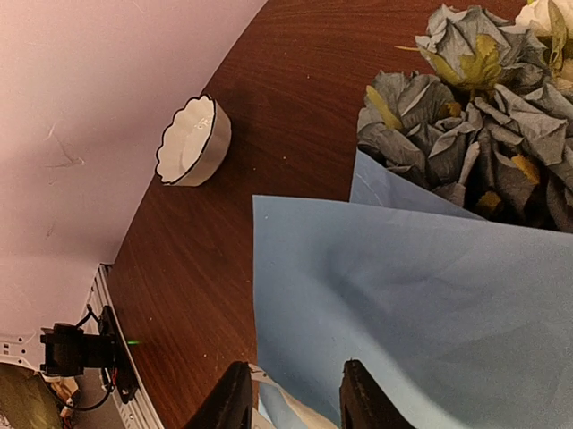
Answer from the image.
Operator: 30 centimeters — is the flowers near (474, 125) closer than that to the camera?
A. Yes
B. No
Robot: A
Operator: Please report the distance between the lens and pixel (363, 167).
A. 19.9 centimeters
B. 9.6 centimeters
C. 4.6 centimeters
Robot: A
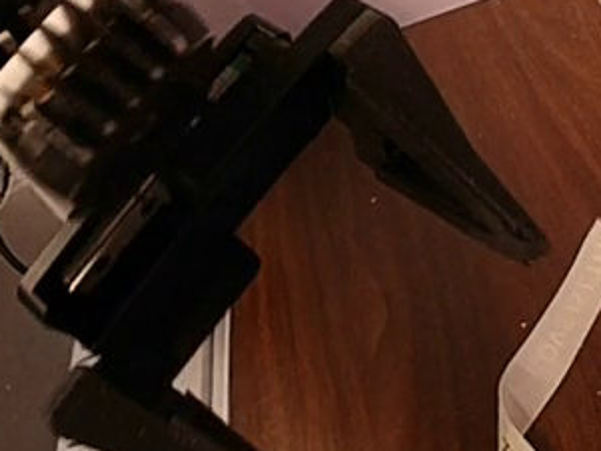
Operator: 7.7 centimeters — is pixel (476, 174) closer than that to the camera?
A. No
B. Yes
Robot: A
Operator: Please report the distance between the lens and pixel (148, 28).
A. 9.8 centimeters
B. 16.3 centimeters
Robot: A
